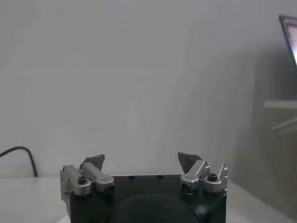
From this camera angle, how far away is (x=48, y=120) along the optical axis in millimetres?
501

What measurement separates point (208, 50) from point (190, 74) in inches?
3.52

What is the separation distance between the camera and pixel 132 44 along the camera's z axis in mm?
541

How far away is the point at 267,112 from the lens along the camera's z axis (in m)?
0.651

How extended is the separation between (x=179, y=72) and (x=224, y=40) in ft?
0.559

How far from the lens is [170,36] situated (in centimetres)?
56.4

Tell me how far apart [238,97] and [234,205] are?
0.328 m

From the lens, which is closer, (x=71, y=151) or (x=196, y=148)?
(x=71, y=151)

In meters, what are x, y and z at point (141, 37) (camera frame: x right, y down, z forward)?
(-0.019, -0.200, 0.546)

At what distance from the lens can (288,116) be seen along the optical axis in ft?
1.765

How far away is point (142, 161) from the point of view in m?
0.564

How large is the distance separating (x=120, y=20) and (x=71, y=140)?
1.122 ft

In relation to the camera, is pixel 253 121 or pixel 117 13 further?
pixel 253 121

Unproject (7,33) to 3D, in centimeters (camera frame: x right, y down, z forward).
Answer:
(-34.5, -19.3, 46.9)

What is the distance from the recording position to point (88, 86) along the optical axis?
20.47 inches

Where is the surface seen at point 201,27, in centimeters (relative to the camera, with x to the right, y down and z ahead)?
(15.0, -23.9, 58.4)

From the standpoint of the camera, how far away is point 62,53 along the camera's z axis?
1.639ft

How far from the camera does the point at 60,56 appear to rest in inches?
19.65

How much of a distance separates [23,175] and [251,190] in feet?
2.225

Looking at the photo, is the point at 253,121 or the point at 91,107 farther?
the point at 253,121

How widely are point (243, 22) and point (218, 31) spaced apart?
88 millimetres
